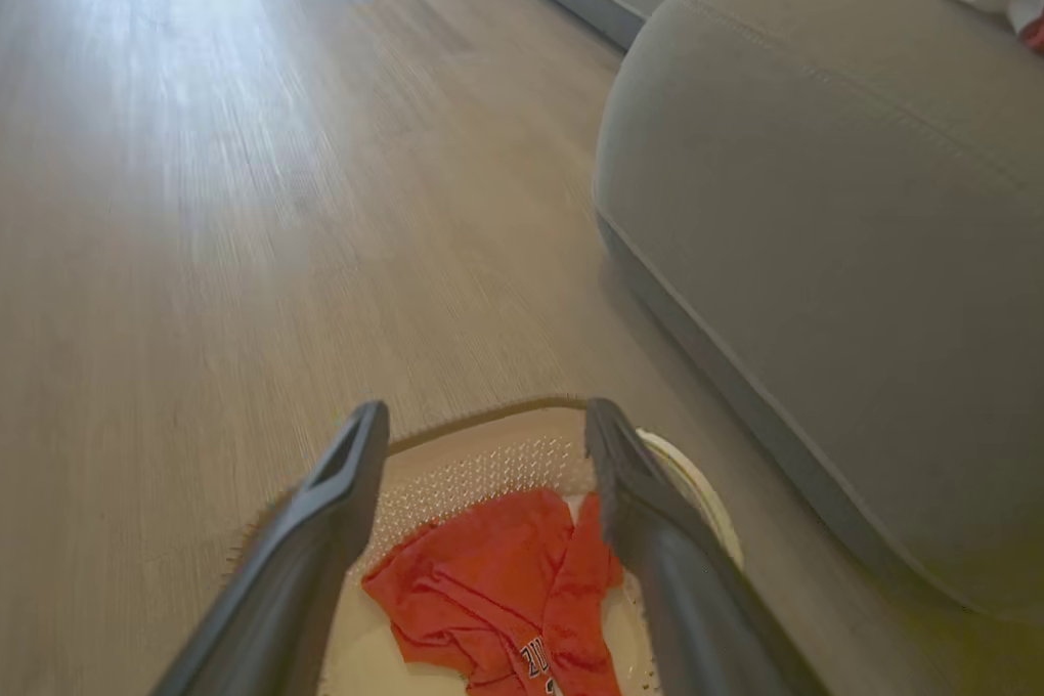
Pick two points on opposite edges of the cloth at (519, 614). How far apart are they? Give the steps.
Actual span ~ 16.8 cm
Opposite edges: (391, 621), (598, 611)
Apparent span = sqrt((598 - 391)**2 + (621 - 611)**2) = 207 px
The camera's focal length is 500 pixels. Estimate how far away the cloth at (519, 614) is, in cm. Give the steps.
Depth = focal length * actual span / apparent span = 500 * 16.8 / 207 = 40.6 cm
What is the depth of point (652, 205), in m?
0.50
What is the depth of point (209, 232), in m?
0.70
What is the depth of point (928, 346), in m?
0.30
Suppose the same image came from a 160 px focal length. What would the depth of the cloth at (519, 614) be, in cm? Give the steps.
Depth = focal length * actual span / apparent span = 160 * 16.8 / 207 = 13.0 cm
